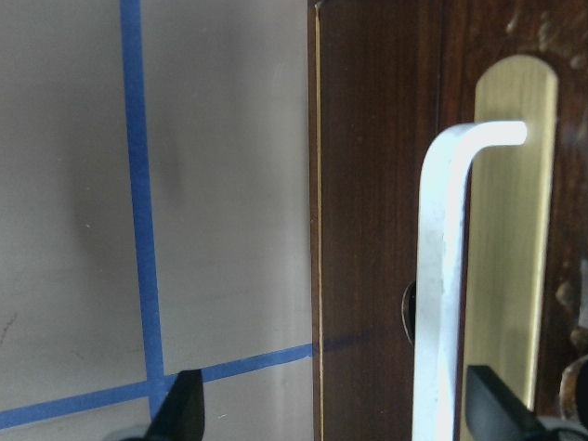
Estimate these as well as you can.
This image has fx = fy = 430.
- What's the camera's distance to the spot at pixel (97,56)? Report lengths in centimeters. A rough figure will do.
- 22 cm.
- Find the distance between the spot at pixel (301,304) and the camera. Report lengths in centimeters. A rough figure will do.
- 29 cm.
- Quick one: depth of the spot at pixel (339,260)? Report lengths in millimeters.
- 259 mm.
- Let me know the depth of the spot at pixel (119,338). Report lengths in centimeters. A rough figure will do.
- 24 cm.
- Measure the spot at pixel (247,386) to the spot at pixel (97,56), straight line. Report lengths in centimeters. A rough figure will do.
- 21 cm.
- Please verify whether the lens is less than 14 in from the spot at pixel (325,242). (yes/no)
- Yes.
